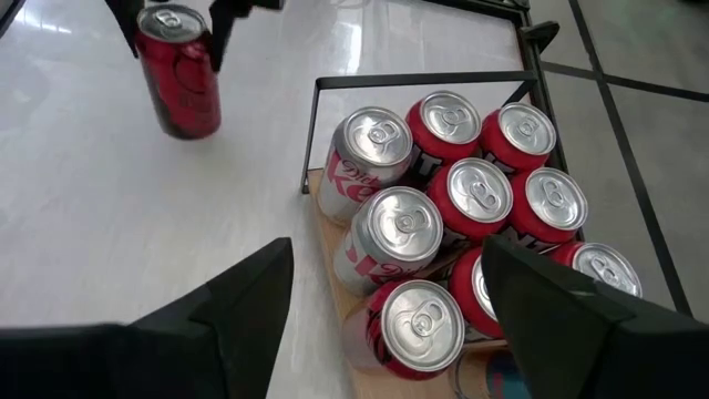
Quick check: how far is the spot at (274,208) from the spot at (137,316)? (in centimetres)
approx. 17.1 centimetres
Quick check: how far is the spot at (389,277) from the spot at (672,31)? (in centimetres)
approx. 319.5 centimetres
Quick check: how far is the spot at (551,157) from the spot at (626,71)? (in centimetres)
approx. 214.9 centimetres
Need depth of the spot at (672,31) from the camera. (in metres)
approx. 2.370 metres
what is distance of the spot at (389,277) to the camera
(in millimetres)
approx. 260 millimetres
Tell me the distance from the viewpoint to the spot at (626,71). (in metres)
approx. 2.085 metres
